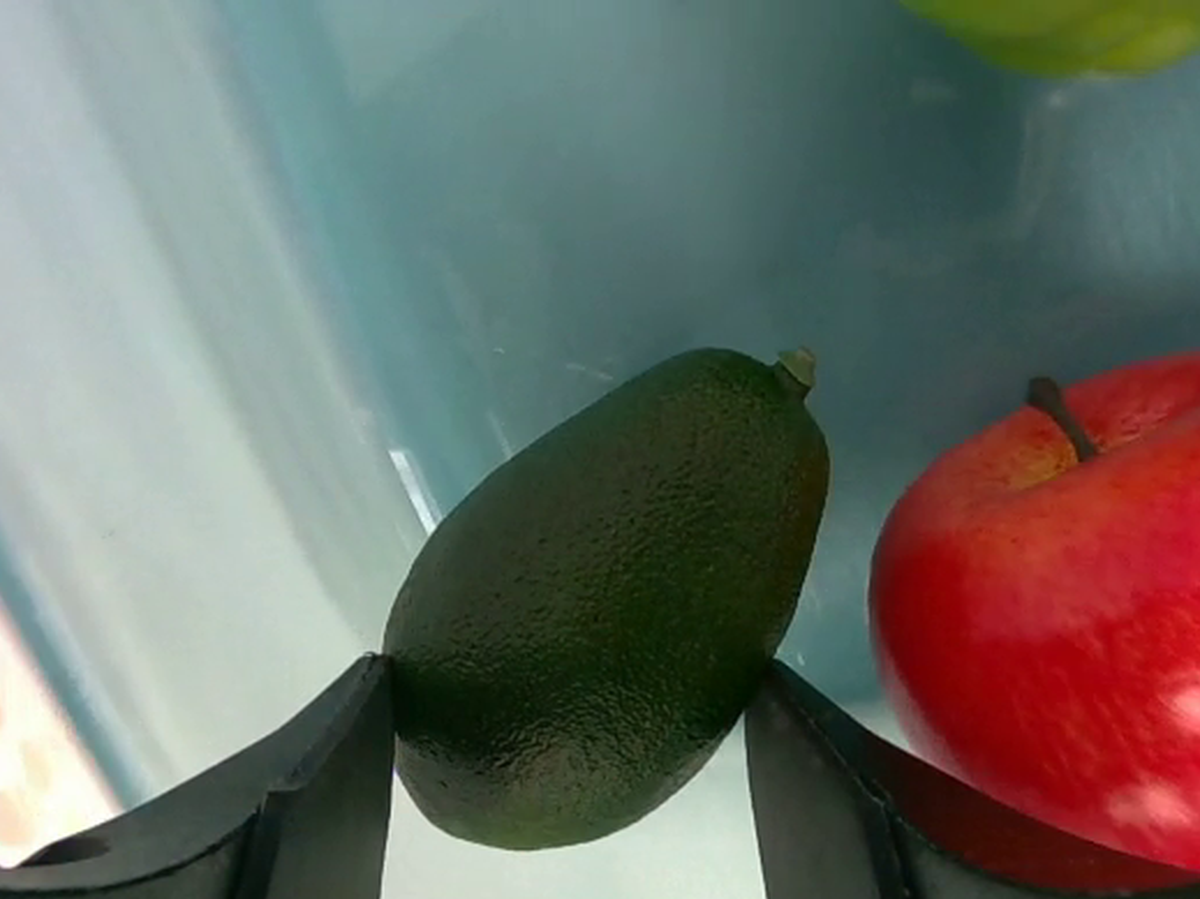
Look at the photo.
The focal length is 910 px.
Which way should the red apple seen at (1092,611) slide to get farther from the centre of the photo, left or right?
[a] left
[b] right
b
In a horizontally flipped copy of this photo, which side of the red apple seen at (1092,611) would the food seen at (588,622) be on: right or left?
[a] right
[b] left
a
